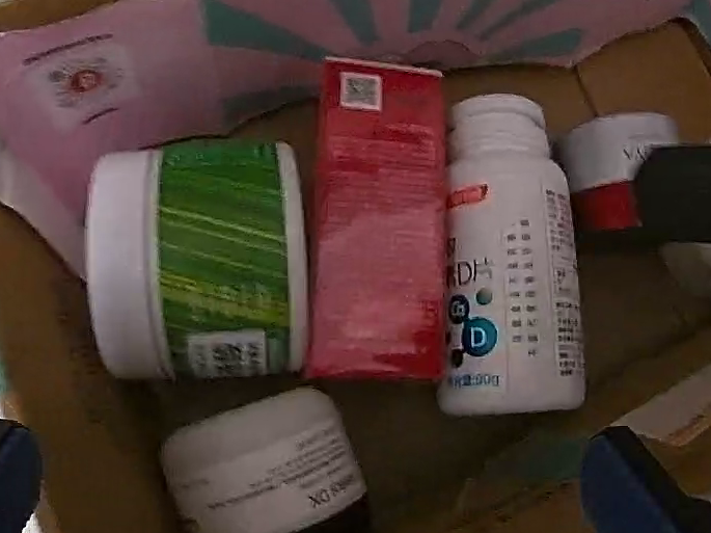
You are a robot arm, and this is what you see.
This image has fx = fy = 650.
From end to end, how long is the white lid at column 125, row 302? 0.063 m.
Any idea how far the white lid at column 125, row 302 is from the red carton at column 378, row 194? 0.079 m.
Compute the depth of the white lid at column 125, row 302 in camera coordinates. 0.165 m.
